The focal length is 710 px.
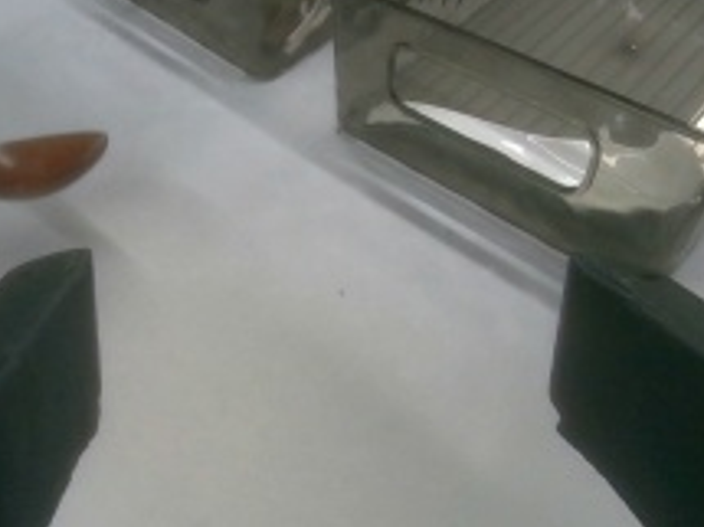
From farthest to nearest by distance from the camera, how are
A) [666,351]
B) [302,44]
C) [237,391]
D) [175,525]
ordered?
[302,44] → [237,391] → [175,525] → [666,351]

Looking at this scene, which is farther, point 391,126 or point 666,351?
point 391,126

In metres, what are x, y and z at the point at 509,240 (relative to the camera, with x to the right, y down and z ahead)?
(0.059, -0.009, 0.285)

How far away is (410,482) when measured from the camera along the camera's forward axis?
0.740ft

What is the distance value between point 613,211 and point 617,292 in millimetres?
169

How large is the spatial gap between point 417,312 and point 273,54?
153 millimetres

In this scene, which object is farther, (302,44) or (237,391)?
(302,44)

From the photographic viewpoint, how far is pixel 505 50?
233 mm

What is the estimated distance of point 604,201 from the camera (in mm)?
248

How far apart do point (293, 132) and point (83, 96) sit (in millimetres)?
112

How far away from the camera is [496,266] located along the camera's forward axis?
0.277 meters

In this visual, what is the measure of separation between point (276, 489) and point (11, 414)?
16.6 centimetres

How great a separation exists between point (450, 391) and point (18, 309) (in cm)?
18.5

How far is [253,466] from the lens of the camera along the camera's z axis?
228 millimetres

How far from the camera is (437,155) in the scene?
29.0 cm

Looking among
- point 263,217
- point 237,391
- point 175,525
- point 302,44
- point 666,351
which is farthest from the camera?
point 302,44

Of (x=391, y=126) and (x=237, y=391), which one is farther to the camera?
(x=391, y=126)

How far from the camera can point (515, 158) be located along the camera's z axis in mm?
262

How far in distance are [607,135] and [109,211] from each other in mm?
195

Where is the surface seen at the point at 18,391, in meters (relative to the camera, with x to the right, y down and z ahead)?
(-0.034, 0.013, 0.069)

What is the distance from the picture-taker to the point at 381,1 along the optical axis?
9.99 inches

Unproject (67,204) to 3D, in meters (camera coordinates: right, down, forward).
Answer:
(-0.125, -0.026, 0.298)

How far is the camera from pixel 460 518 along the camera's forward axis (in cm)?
21.9
